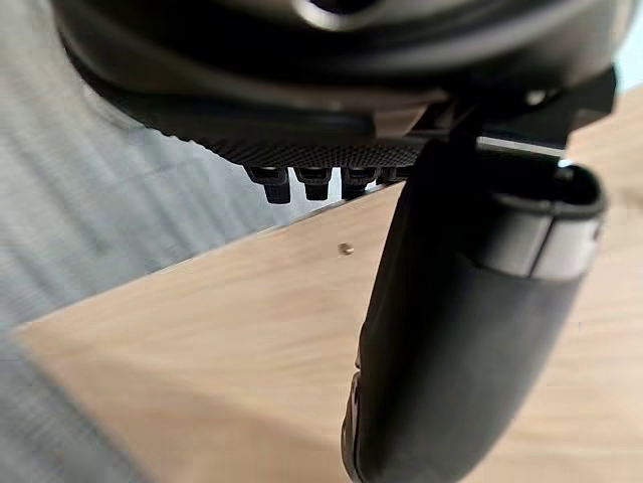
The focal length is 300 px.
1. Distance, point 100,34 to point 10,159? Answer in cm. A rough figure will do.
73
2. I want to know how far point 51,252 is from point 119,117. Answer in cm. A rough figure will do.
36
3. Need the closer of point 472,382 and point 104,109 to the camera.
point 472,382
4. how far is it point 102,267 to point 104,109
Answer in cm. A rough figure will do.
37
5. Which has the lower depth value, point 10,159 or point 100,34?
point 100,34
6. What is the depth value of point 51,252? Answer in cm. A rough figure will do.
54
